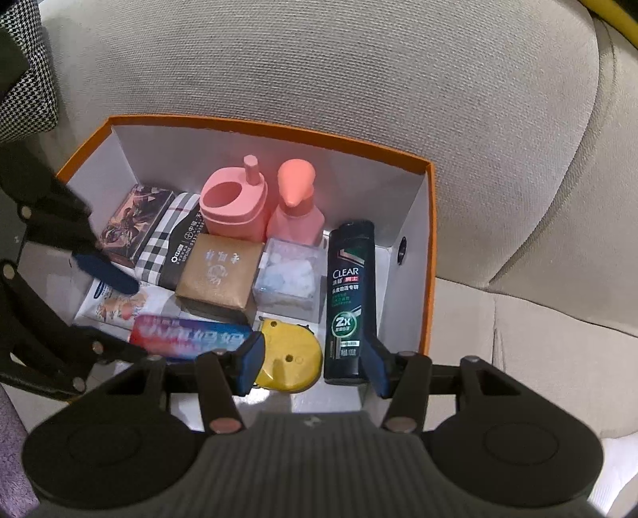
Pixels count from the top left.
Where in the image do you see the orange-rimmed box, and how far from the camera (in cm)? [428, 255], 15.4 cm
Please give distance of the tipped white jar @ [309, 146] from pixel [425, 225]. I can't answer that: there isn't a tipped white jar in the photo.
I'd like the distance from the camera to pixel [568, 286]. 23.5 cm
